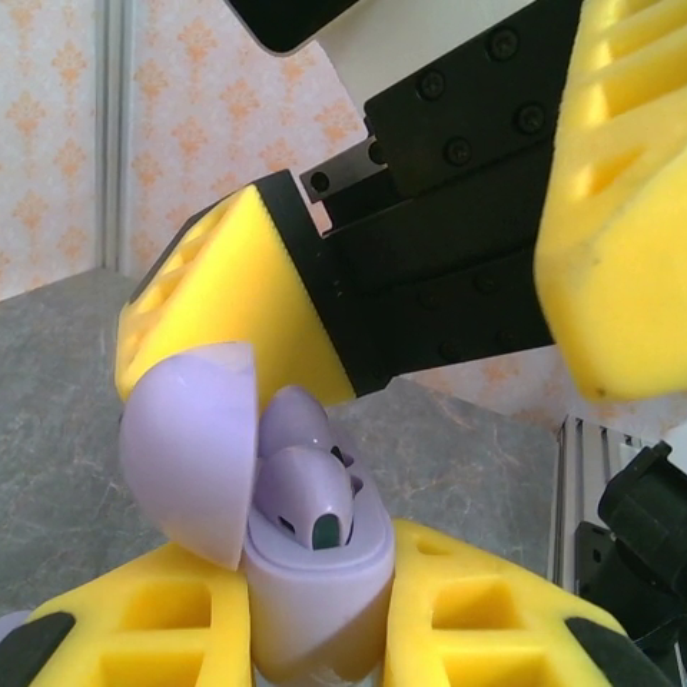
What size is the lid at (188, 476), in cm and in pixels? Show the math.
Physical size ≈ 2.5 cm
Opposite edges: (188, 352), (188, 548)
Apparent size = 548 − 352 = 196 px
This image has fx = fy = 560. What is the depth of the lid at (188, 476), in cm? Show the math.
Depth = focal length × physical size / apparent size = 560 × 2.5 / 196 = 7.1 cm
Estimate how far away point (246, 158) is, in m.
0.776
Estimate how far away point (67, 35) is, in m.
0.724
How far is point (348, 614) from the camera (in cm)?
6.6
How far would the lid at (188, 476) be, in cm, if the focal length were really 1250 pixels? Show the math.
Depth = focal length × physical size / apparent size = 1250 × 2.5 / 196 = 15.9 cm
